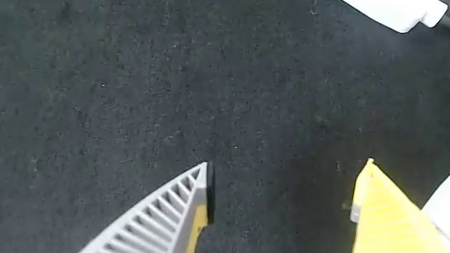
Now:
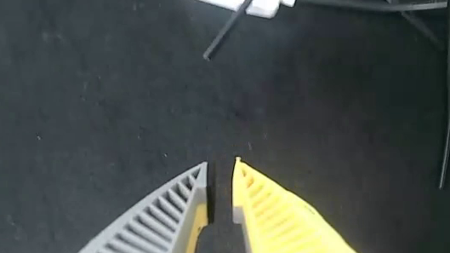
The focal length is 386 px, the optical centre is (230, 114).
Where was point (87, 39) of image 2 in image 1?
[193, 2]
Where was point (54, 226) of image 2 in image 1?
[80, 186]
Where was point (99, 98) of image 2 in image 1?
[183, 63]
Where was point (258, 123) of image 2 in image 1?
[356, 143]
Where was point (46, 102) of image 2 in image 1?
[126, 51]
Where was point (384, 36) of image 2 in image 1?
out of view
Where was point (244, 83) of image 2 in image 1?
[352, 94]
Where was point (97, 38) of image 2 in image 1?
[204, 4]
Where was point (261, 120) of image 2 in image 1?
[361, 140]
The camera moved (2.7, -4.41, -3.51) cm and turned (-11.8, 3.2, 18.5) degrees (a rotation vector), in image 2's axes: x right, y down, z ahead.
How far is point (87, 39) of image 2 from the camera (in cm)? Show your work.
Match in image 1: (193, 2)
Lens distortion: small
With the camera's turn undone = (193, 2) rotated by (11.8, -3.2, -18.5) degrees = (117, -68)
Parallax in y = -68 - 39 = -107 px
Pixels from centre = -68 - 114 = -182 px
Depth = (focal length * move down - pixels from centre * move ahead) / parallax = (386 * (-4.41) - (-182) * (-3.51)) / (-107) = (-1702.26 - 638.82) / (-107) = -2341.08 / (-107) = 21.9 cm
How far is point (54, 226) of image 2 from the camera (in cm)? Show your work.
Match in image 1: (80, 186)
Lens distortion: small
With the camera's turn undone = (80, 186) rotated by (11.8, -3.2, -18.5) degrees = (78, 154)
Parallax in y = 154 - 226 = -72 px
Pixels from centre = 154 - 114 = 40 px
Depth = (focal length * move down - pixels from centre * move ahead) / parallax = (386 * (-4.41) - 40 * (-3.51)) / (-72) = (-1702.26 - (-140.4)) / (-72) = -1561.86 / (-72) = 21.7 cm
